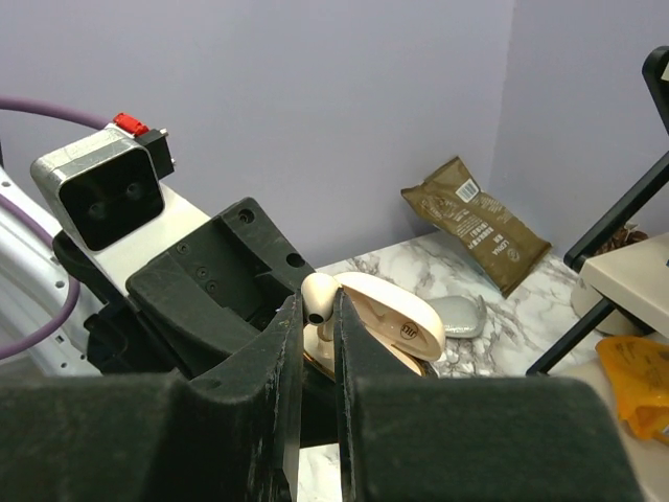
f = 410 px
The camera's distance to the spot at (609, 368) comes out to 20.6 inches.
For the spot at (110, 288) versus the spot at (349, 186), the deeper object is the spot at (349, 186).
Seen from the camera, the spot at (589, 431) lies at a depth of 1.2 inches.
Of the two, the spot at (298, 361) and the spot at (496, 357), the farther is the spot at (496, 357).
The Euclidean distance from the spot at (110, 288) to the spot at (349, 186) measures 23.7 inches.
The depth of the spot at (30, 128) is 21.4 inches.
